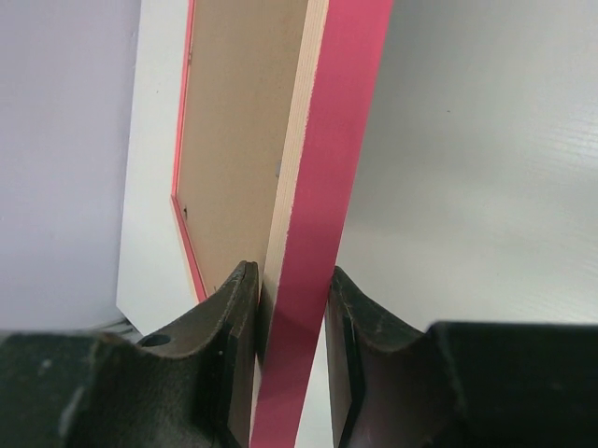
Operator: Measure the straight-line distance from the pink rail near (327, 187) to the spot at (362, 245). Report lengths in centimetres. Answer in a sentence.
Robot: distance from the pink rail near (327, 187) to the spot at (362, 245) is roughly 24.5 centimetres
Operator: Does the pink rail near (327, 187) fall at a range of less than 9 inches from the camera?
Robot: Yes
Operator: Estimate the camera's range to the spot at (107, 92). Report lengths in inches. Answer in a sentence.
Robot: Relative to the camera, the spot at (107, 92) sits at a depth of 22.7 inches.
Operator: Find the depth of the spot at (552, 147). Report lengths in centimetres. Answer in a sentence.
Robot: The camera is separated from the spot at (552, 147) by 24.3 centimetres.
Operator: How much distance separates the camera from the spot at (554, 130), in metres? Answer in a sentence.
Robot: The spot at (554, 130) is at a depth of 0.242 metres.
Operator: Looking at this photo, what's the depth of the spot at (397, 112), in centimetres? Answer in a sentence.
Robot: The spot at (397, 112) has a depth from the camera of 31.0 centimetres.
